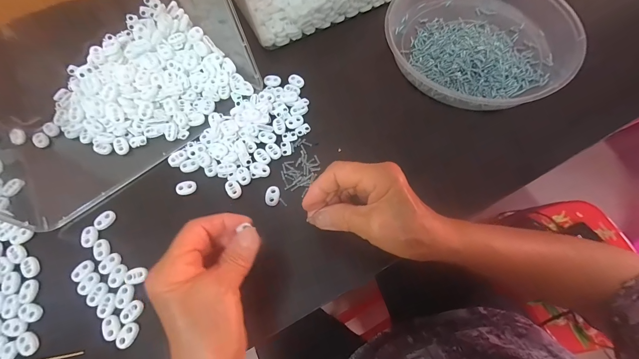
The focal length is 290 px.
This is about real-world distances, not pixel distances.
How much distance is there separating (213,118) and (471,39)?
344mm

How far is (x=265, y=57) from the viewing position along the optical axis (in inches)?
17.08

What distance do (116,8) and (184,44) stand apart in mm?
81

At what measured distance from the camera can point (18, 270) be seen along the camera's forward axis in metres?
0.303

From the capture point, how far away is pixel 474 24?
0.409 m

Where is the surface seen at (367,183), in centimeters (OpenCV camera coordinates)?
(3.7, 0.3, 22.7)

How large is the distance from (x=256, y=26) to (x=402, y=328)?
0.470 metres

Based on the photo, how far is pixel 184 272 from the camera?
0.652 ft

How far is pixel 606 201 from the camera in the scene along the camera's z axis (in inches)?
44.32

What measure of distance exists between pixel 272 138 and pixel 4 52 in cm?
30.1

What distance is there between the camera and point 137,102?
1.182 feet

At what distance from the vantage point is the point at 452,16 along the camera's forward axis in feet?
1.415

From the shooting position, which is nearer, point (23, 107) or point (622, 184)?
point (23, 107)

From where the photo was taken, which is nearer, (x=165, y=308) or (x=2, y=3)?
(x=165, y=308)

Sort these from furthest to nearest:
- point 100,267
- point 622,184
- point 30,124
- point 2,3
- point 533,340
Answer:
1. point 622,184
2. point 2,3
3. point 30,124
4. point 533,340
5. point 100,267

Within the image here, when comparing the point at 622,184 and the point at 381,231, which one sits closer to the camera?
the point at 381,231

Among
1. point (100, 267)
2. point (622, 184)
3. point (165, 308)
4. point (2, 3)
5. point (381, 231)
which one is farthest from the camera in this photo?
point (622, 184)

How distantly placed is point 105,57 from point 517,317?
0.635 metres

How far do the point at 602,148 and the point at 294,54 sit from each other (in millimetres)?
1260

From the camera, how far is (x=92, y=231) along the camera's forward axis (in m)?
0.317

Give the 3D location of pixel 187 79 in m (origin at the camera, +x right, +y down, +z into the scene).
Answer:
(-0.171, -0.130, 0.379)

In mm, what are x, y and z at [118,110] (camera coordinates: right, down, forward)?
(-245, -84, 356)

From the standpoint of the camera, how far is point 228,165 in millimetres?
339
